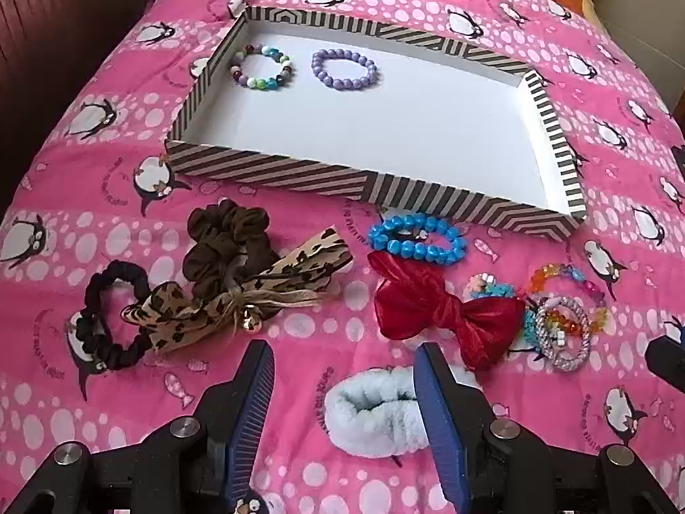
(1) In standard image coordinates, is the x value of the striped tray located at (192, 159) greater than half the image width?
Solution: No
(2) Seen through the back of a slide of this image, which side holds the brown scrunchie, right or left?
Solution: Right
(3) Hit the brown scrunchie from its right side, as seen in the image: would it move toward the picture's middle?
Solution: No
